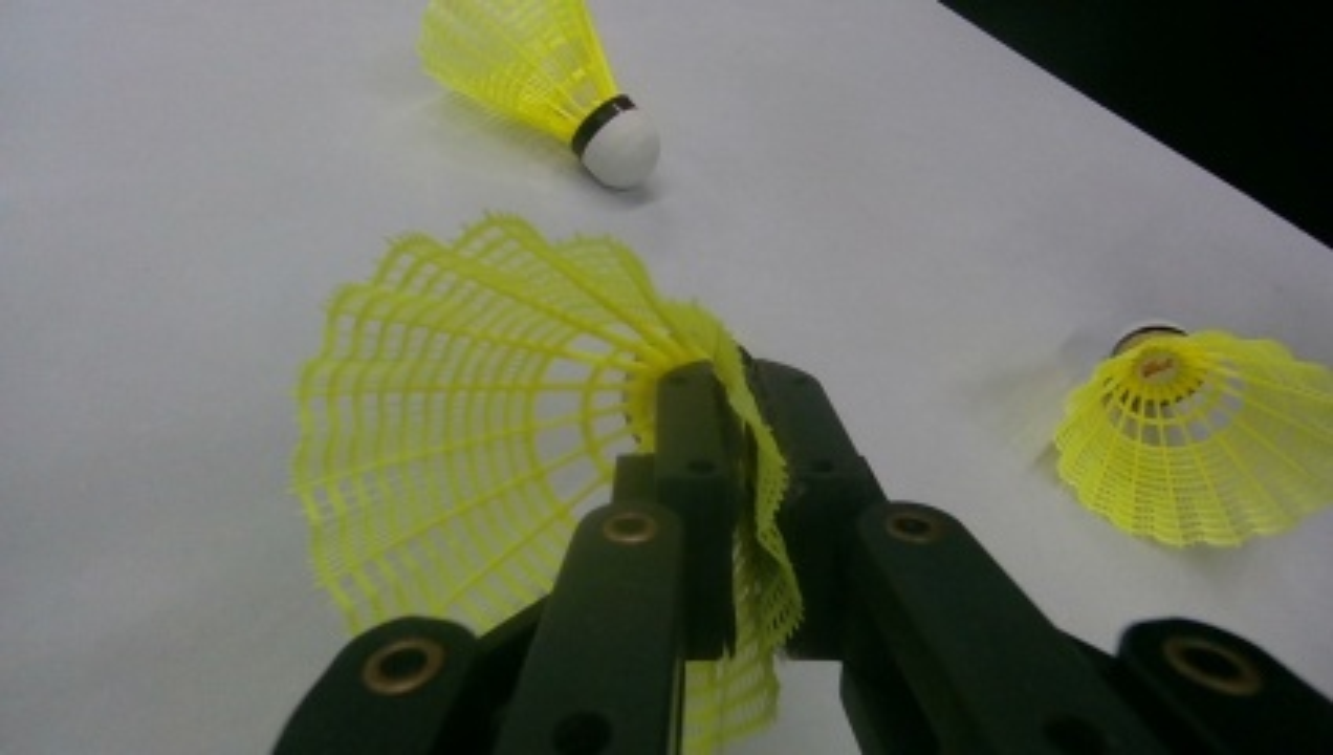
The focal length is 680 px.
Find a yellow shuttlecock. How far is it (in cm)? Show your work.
Position in the image: (1196, 429)
Opposite edges: (1194, 335), (1194, 542)
Size in pixels = 542 - 335 = 207 px
Actual size ≈ 6.0 cm
Distance from the camera = focal length * actual size / size in pixels = 680 * 6.0 / 207 = 19.7 cm
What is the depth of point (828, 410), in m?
0.098
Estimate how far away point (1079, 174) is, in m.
0.348
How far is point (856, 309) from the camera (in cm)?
23.4
